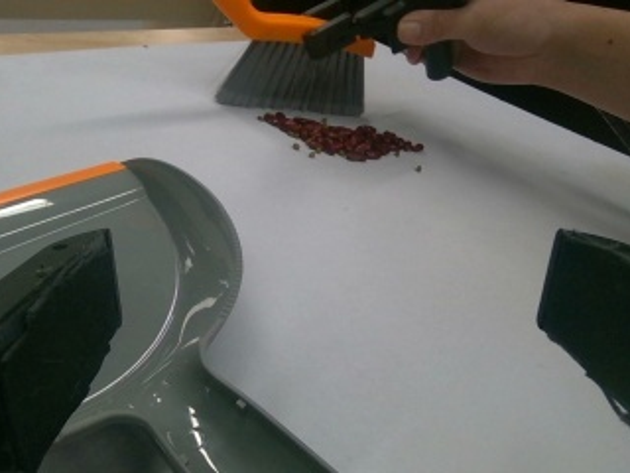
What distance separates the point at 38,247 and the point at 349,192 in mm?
196

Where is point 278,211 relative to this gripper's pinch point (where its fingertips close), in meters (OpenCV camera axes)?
(-0.024, -0.017, 0.152)

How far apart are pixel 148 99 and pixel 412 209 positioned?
222mm

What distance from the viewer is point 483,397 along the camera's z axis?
19.9cm

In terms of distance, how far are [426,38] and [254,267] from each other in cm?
23.2

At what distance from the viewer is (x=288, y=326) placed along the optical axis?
0.20 meters

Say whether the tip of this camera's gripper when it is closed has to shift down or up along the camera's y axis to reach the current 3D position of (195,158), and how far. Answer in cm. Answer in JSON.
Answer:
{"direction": "up", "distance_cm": 5.5}

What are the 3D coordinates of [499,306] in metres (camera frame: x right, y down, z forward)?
(0.105, 0.040, 0.253)

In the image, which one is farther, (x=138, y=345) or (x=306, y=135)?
(x=306, y=135)

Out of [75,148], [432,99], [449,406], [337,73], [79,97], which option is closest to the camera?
[449,406]

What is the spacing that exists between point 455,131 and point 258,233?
12.08 inches

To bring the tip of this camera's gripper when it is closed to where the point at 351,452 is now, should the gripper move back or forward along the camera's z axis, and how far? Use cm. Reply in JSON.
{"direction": "forward", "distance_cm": 4.8}

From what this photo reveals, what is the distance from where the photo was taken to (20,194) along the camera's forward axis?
0.676 feet

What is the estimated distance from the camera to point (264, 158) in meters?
0.31

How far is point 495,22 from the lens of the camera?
333 mm

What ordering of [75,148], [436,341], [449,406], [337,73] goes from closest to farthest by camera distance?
1. [449,406]
2. [436,341]
3. [75,148]
4. [337,73]

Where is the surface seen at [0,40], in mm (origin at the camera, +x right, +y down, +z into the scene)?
(-305, -191, 390)

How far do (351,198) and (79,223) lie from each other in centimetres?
17.3

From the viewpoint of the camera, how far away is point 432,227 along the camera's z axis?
300mm

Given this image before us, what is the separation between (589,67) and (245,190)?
27.6 centimetres

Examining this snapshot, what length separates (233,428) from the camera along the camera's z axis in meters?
0.12

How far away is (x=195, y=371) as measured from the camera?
0.13 meters

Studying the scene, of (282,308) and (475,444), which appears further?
(282,308)

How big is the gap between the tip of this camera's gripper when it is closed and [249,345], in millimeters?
89

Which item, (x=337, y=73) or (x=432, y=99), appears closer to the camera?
(x=337, y=73)

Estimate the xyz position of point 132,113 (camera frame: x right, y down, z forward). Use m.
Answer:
(-0.136, -0.092, 0.308)

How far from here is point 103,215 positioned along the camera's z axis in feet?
0.69
